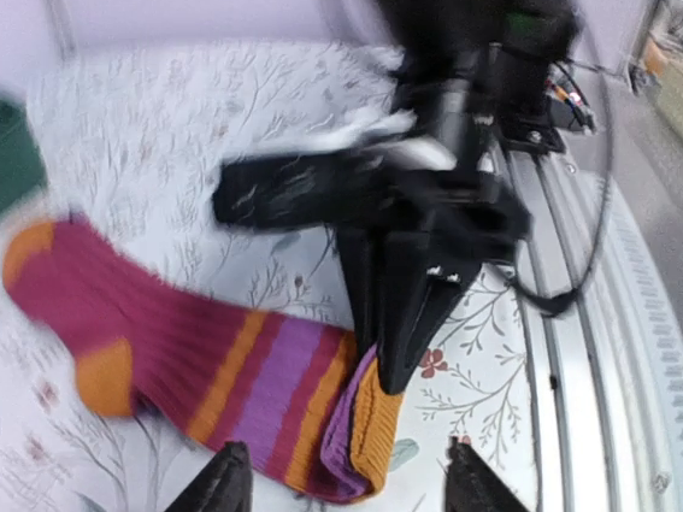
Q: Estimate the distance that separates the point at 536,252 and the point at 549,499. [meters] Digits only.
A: 0.168
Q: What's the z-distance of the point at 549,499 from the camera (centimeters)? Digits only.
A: 16.0
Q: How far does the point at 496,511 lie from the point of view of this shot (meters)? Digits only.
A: 0.060
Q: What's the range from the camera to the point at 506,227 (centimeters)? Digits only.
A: 16.3
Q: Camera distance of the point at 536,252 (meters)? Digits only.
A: 0.269
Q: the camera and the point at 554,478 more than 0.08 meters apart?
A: Yes.
